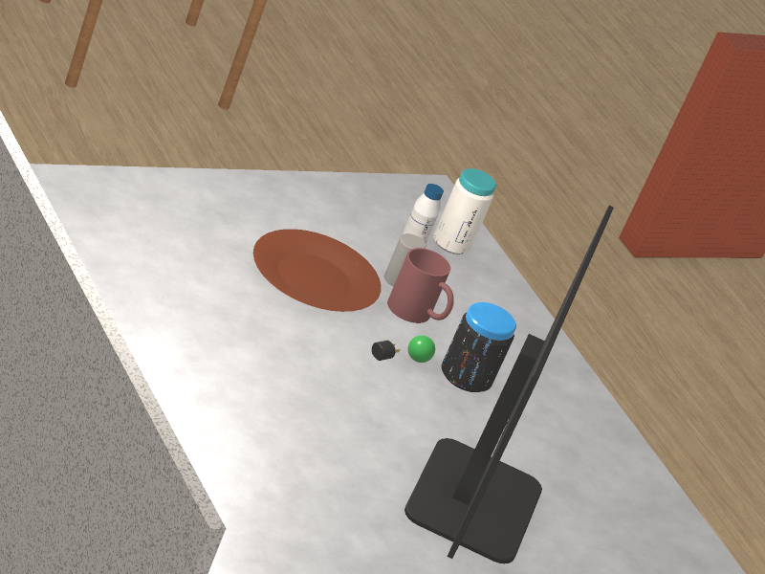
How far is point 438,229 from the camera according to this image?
3.73m

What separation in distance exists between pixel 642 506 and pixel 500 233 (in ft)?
6.50

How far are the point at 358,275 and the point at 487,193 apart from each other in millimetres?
274

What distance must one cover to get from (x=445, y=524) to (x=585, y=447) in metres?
0.38

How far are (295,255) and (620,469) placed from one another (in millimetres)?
624

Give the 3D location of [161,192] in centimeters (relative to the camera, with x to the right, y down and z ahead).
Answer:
(-35.8, -15.2, 357.8)

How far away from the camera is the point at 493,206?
5.34 metres

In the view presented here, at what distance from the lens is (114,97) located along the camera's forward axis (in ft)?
16.93

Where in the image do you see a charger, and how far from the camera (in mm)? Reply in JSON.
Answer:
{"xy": [383, 350], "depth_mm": 3386}

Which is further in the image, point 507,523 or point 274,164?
point 274,164

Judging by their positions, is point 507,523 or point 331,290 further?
point 331,290

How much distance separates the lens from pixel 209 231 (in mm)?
3533

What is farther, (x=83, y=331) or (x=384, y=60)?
(x=384, y=60)

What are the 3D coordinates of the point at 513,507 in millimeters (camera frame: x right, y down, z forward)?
(188, 318, 3196)

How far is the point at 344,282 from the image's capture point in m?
3.54

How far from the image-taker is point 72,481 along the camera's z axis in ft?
9.19

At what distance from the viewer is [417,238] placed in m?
3.57

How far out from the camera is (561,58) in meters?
6.14
